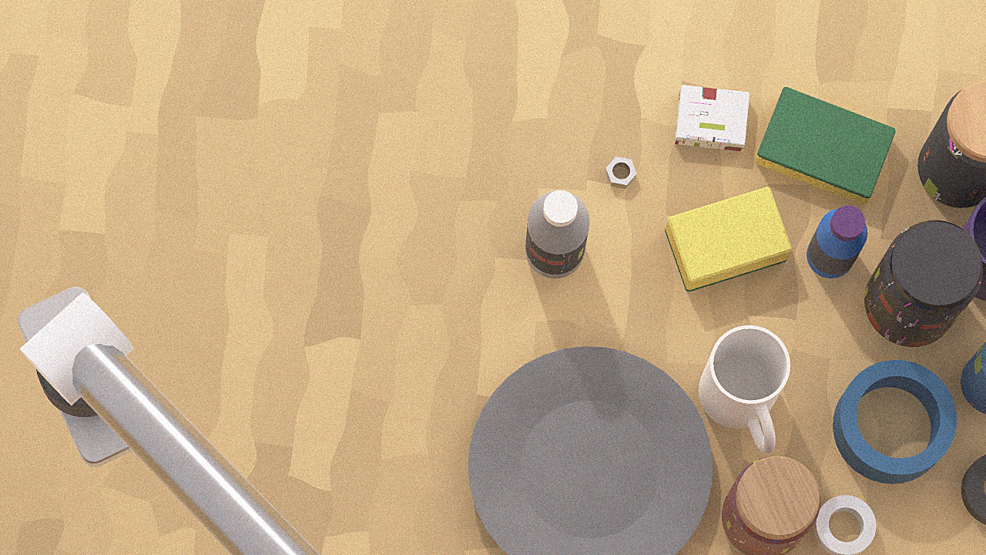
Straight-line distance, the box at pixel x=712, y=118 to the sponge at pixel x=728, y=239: 0.4 feet.
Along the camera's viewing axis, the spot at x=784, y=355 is 7.5 feet out.
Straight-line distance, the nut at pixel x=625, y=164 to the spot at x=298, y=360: 1.2 feet.
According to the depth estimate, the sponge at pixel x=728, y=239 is 7.8 feet from the camera.
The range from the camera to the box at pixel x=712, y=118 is 8.0 feet.
